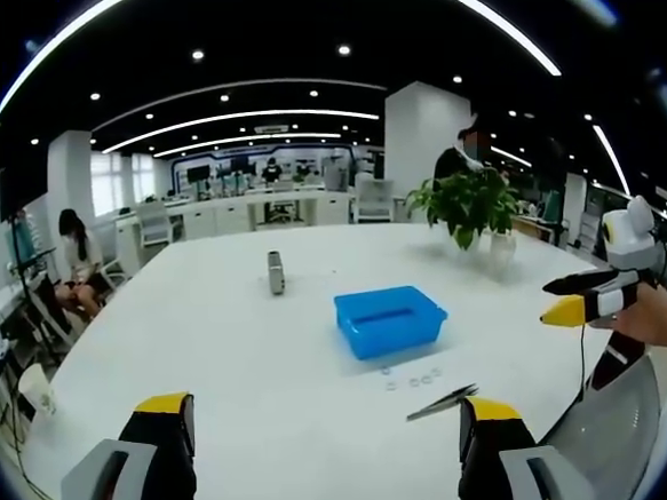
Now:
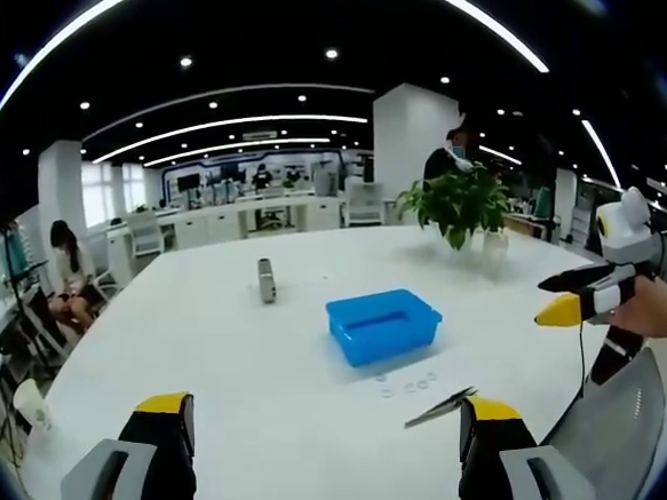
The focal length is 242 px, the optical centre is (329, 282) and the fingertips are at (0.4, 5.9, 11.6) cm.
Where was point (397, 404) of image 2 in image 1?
[401, 398]
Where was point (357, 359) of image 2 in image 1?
[363, 353]
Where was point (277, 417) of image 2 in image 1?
[282, 407]
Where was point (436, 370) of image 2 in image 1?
[440, 366]
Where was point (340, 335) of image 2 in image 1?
[347, 329]
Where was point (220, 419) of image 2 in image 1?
[224, 409]
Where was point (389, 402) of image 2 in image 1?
[393, 395]
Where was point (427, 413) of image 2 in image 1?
[429, 407]
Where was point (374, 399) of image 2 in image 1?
[378, 393]
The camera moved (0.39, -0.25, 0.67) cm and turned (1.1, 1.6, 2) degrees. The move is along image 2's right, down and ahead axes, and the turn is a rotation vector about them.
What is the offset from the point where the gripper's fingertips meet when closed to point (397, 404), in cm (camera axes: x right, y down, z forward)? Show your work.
Same point in image 1: (401, 398)
Lens distortion: too large to triangulate
Estimated depth ≈ 27.3 cm
Right of the camera ≈ 8.6 cm
Down from the camera ≈ 15.6 cm
Offset = (right, down, depth) − fingertips = (8.6, 15.6, 27.3) − (0.4, 5.9, 11.6) = (8.2, 9.7, 15.7) cm
Would the fingertips close on that exact spot? no
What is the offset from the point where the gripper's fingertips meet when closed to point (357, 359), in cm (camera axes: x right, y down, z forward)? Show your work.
Same point in image 1: (363, 353)
Lens distortion: small
With the camera's turn undone = (363, 353) rotated by (-1.1, -1.6, -2) degrees = (359, 357)
Parallax in x = 359 − 357 = 2 px, too small to triangulate
Estimated depth ≈ 33.4 cm
Right of the camera ≈ 4.0 cm
Down from the camera ≈ 11.1 cm
Offset = (right, down, depth) − fingertips = (4.0, 11.1, 33.4) − (0.4, 5.9, 11.6) = (3.6, 5.2, 21.8) cm
Would the fingertips close on that exact spot? no
